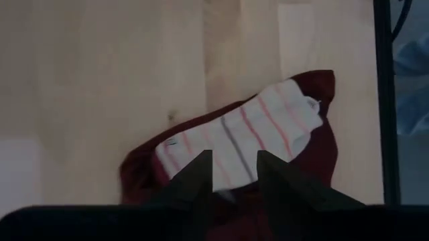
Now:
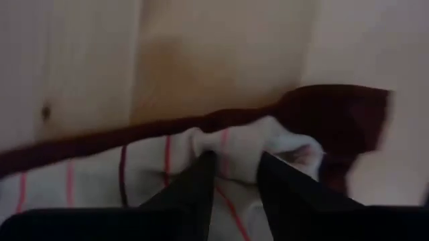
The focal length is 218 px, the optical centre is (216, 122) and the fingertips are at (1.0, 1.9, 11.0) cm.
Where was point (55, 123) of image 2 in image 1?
[175, 121]
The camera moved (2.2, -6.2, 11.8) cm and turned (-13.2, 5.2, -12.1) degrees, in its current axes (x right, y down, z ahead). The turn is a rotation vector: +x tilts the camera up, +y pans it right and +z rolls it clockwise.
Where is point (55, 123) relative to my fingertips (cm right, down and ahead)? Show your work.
Same point in image 1: (175, 121)
Lens distortion: small
With the camera's turn undone = (175, 121) rotated by (13.2, -5.2, 12.1) degrees = (159, 58)
Parallax in x = 159 - 55 = 104 px
Pixels from centre = 159 - 216 = -57 px
Depth = (focal length * move right - pixels from centre * move ahead) / parallax = (218 * 2.2 - (-57) * 11.8) / 104 = (479.6 - (-672.6)) / 104 = 1152.2 / 104 = 11.1 cm
Right of the camera = (x - centre x) * depth / focal length = (55 - 216) * 11.1 / 218 = -8.2 cm
Down from the camera = (y - centre y) * depth / focal length = (123 - 122) * 11.1 / 218 = 0.1 cm
Offset = (right, down, depth) - fingertips = (-8.2, 0.1, 11.1) - (1.0, 1.9, 11.0) = (-9.2, -1.8, 0.1) cm
Between the fingers? no
